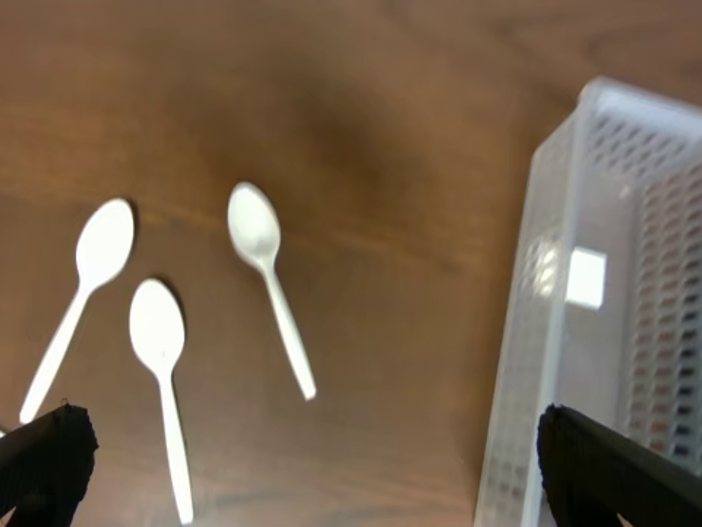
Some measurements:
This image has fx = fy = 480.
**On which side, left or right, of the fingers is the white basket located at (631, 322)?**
right

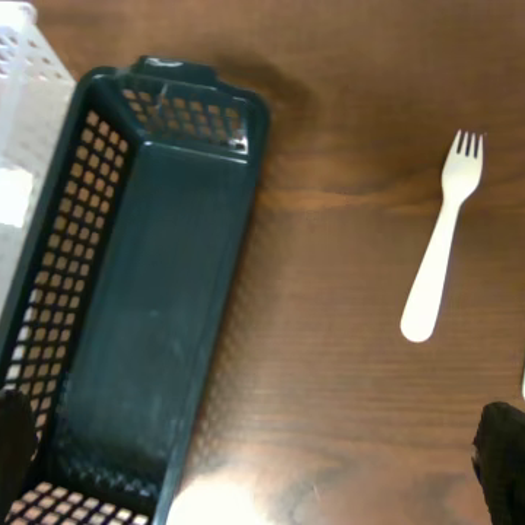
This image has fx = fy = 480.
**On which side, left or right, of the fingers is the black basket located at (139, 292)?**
left

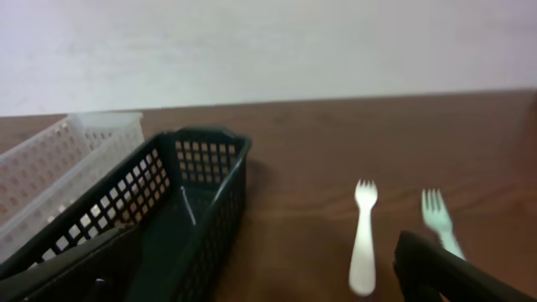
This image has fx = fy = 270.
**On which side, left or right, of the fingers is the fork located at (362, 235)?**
right

